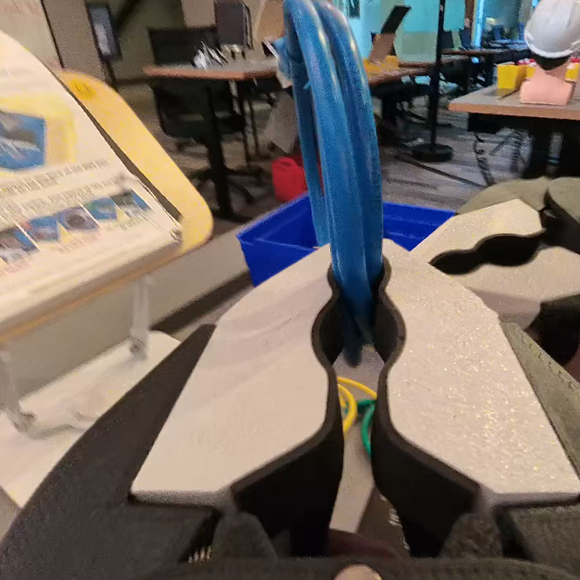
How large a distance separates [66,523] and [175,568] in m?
0.019

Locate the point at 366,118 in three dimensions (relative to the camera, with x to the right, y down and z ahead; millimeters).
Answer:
(17, -36, 91)

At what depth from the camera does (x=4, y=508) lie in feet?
1.454

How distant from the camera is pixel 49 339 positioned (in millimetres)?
670

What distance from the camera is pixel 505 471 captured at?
6.2 centimetres

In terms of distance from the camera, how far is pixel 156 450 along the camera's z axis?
7.3 centimetres

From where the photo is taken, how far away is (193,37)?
3.108 metres

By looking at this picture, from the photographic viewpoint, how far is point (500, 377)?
7.6 cm

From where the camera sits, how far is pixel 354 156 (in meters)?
0.091

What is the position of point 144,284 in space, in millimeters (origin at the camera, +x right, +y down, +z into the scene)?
(-151, -8, 524)

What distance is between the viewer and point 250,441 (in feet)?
0.237

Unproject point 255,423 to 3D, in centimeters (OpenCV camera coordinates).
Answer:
(-0.5, 2.1, 7.5)

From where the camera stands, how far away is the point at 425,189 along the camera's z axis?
10.411 ft
